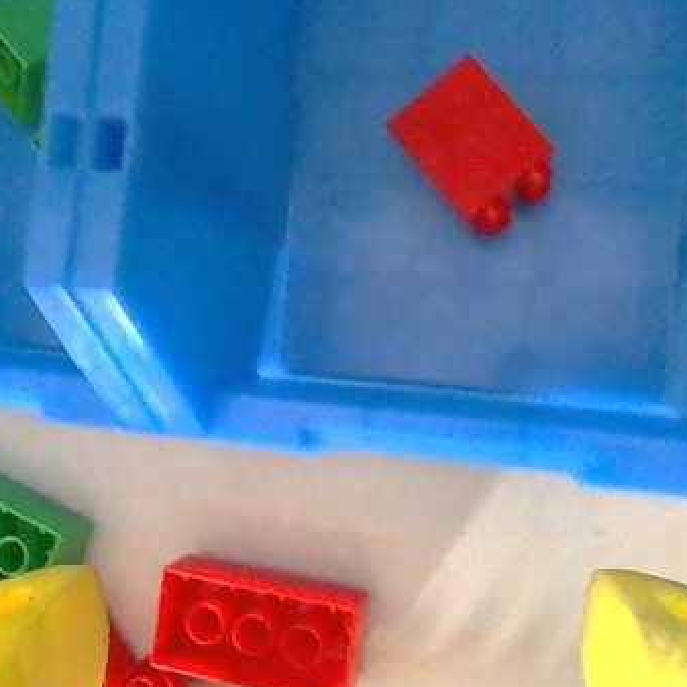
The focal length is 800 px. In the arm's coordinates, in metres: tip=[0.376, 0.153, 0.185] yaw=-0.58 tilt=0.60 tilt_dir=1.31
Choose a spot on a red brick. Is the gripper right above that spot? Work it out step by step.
Red brick: pixel (261, 630)
Where the gripper would land: (451, 475)
Gap right in the image ≈ -0.057 m
Gap up in the image ≈ -0.048 m
Image right, in the arm's axes = (cos(yaw), sin(yaw)) = (cos(-0.58), sin(-0.58)) = (0.836, -0.548)
Image up, in the arm's axes = (-sin(yaw), cos(yaw)) = (0.548, 0.836)
Move = gap right · image right + gap up · image up = -0.057 · (0.836, -0.548) + (-0.048) · (0.548, 0.836) = (-0.074, -0.009) m
New position = tip + move = (0.376, 0.153) + (-0.074, -0.009) = (0.302, 0.144) m
Length of the move = √((-0.074)² + (-0.009)²) = 0.075 m
Lined up (within 0.02 m)? 0.075 ≥ 0.02, so no
